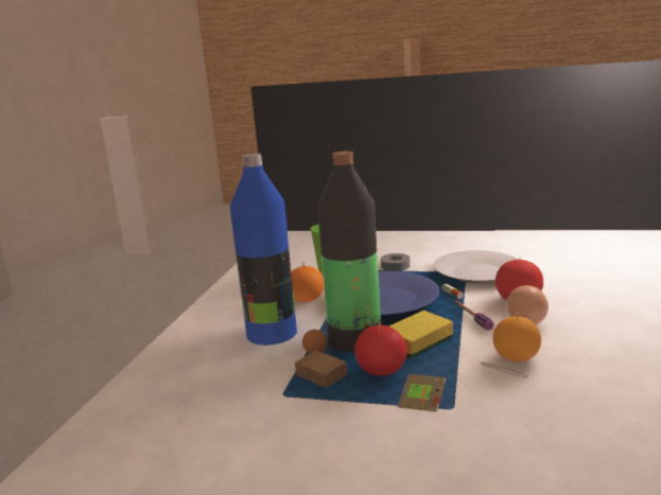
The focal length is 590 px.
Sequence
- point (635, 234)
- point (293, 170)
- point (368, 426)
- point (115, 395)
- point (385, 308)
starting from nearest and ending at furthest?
point (368, 426), point (115, 395), point (385, 308), point (635, 234), point (293, 170)

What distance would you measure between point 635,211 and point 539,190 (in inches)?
8.72

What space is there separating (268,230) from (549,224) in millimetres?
819

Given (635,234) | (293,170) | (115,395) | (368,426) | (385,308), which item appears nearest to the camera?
(368,426)

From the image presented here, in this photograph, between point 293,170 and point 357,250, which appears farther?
point 293,170

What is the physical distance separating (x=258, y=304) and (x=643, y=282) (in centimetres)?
72.5

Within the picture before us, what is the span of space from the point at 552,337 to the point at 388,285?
0.34 m

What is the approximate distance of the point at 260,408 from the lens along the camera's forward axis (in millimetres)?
813

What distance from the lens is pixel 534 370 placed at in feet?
2.81

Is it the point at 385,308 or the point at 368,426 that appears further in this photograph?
the point at 385,308

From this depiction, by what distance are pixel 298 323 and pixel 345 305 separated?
6.59 inches

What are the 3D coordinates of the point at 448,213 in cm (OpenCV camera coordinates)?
(29.7, -8.6, 150.1)

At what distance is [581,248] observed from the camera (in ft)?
4.33

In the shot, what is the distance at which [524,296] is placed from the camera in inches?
37.73

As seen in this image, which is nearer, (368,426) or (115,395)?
(368,426)

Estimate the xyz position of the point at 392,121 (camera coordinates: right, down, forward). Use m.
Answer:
(0.151, -0.310, 1.458)

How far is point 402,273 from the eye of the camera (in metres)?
1.20

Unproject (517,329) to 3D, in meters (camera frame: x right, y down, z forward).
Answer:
(0.268, 0.117, 0.855)

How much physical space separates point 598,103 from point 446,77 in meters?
0.35

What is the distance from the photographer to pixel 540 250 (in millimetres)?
1327

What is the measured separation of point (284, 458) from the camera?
709 mm

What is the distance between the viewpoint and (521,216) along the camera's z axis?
1.46 m

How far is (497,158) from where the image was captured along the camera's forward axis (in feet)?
4.69
